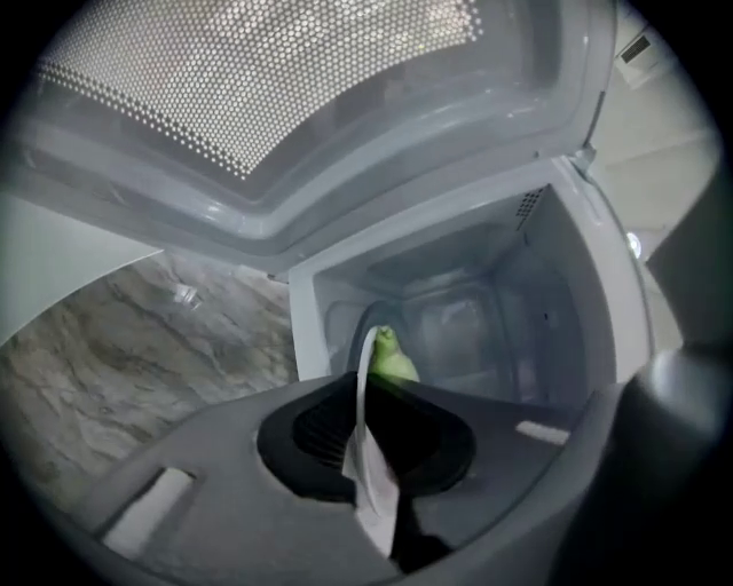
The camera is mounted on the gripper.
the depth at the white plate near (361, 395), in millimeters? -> 101
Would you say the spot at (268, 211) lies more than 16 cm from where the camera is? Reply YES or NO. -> NO
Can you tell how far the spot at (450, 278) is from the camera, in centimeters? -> 28.4
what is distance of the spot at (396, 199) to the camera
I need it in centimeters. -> 8.4
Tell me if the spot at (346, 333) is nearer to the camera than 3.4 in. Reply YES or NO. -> NO
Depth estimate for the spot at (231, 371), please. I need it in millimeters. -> 96
